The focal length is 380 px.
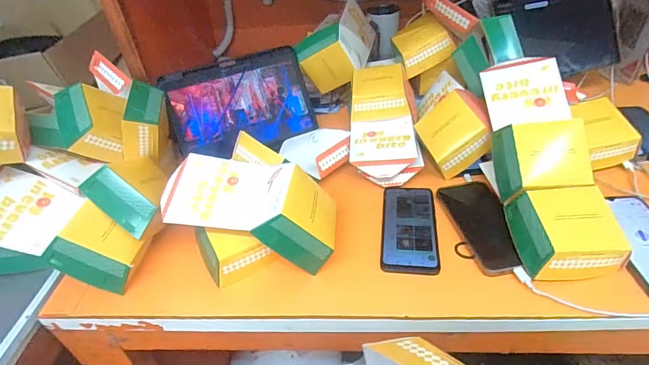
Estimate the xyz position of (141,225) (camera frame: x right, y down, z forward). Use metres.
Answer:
(-0.237, 0.055, 0.499)

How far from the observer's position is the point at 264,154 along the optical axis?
550mm

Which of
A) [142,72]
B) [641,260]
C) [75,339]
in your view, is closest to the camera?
[641,260]

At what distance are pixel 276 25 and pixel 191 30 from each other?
205mm

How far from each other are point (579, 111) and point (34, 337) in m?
0.86

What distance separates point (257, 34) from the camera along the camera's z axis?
0.99 m

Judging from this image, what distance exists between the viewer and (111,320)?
481mm

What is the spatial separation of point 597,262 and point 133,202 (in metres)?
0.57

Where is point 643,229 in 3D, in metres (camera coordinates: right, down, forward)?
(0.413, 0.061, 0.497)

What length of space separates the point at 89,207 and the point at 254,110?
323 millimetres

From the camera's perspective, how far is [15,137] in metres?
0.48

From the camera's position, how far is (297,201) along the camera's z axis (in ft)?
1.56

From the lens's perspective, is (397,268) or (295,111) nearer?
(397,268)

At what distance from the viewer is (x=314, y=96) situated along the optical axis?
2.784 feet

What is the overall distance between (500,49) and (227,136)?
492mm

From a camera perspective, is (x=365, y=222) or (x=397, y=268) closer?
(x=397, y=268)

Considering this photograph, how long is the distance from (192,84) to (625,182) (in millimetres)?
709

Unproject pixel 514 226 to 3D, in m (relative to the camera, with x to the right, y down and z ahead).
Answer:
(0.244, 0.056, 0.494)

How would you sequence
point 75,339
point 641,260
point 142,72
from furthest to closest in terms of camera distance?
point 142,72, point 75,339, point 641,260

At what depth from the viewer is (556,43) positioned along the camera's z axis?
77.4cm

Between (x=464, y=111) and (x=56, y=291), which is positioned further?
(x=464, y=111)

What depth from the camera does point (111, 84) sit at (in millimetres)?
624

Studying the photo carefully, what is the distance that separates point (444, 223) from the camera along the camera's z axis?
546 mm
